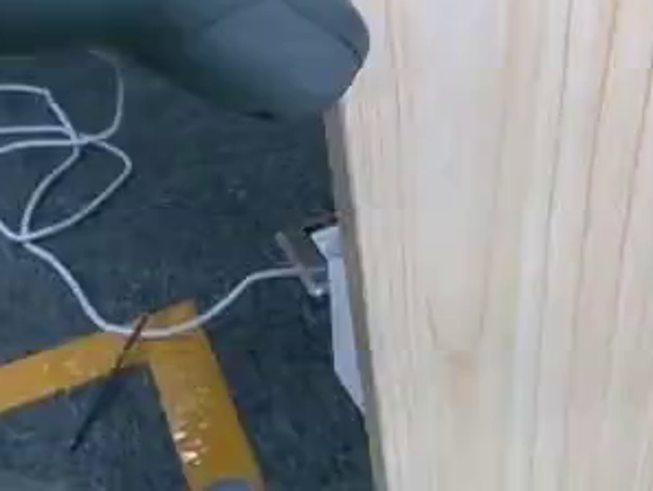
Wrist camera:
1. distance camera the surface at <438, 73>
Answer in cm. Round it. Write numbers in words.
twenty-two centimetres
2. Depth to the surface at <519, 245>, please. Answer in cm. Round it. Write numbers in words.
twenty-seven centimetres
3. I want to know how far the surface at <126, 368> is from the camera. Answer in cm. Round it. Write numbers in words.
ninety-one centimetres
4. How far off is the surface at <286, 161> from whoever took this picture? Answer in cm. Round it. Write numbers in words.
one hundred twelve centimetres
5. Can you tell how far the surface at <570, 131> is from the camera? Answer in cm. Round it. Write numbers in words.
twenty-five centimetres
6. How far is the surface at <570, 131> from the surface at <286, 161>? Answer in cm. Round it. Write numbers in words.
eighty-eight centimetres
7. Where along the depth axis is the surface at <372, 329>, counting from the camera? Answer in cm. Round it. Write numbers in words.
twenty-seven centimetres
